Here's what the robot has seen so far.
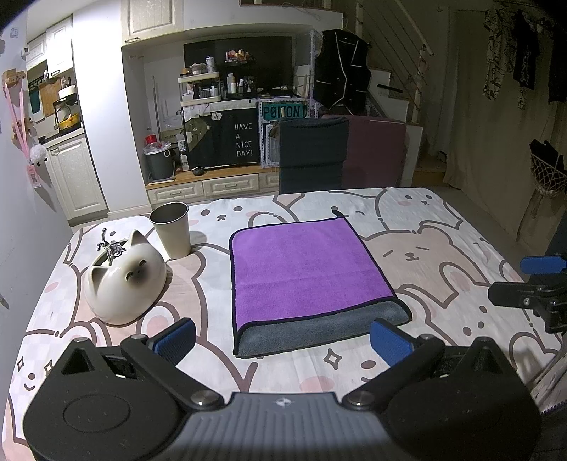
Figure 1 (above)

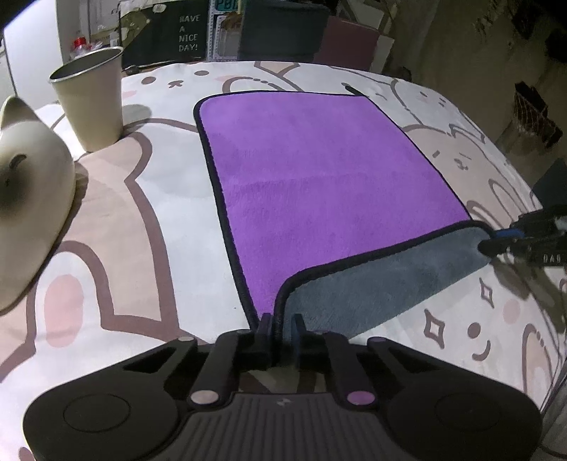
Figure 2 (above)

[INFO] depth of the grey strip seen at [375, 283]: 18.7 cm
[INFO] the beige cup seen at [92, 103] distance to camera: 17.4 cm
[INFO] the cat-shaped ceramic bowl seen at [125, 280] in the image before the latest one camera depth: 39.0 cm
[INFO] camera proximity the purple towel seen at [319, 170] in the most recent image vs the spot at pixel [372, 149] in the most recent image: the purple towel seen at [319, 170] in the most recent image
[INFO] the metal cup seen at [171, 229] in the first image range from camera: 49.6 cm
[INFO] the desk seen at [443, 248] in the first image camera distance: 58.3 cm
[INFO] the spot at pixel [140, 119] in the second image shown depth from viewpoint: 26.1 cm
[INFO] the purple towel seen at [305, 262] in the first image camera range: 54.2 cm
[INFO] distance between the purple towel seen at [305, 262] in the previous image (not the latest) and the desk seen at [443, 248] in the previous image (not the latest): 36.5 cm
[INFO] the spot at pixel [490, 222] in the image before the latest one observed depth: 208.6 cm
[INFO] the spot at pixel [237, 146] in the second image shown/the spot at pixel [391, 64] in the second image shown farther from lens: the spot at pixel [391, 64] in the second image shown
